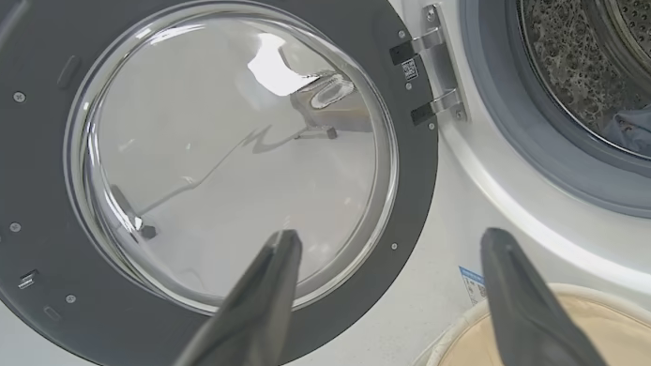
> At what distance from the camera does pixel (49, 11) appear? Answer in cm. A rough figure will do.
38 cm
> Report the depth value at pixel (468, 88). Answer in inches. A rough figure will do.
20 in
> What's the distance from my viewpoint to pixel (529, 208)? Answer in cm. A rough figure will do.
52 cm
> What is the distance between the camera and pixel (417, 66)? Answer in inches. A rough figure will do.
20 in
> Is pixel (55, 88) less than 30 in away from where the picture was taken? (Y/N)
Y
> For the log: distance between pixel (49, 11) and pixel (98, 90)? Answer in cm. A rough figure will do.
7 cm
